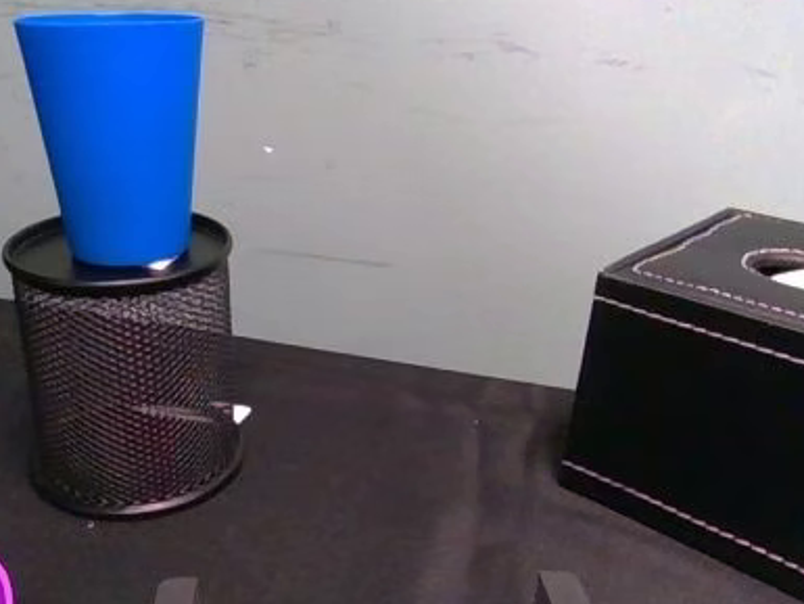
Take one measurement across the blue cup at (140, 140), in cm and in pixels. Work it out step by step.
True size ~ 5.0 cm
Edges: (44, 140), (195, 140)
Size in the image = 195 - 44 = 151 px
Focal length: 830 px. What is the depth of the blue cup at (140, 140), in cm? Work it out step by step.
Distance from the camera = focal length * true size / size in the image = 830 * 5.0 / 151 = 27.5 cm
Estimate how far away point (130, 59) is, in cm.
25.5
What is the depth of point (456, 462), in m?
0.353
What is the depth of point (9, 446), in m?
0.359
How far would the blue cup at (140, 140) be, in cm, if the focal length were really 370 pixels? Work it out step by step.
Distance from the camera = focal length * true size / size in the image = 370 * 5.0 / 151 = 12.3 cm
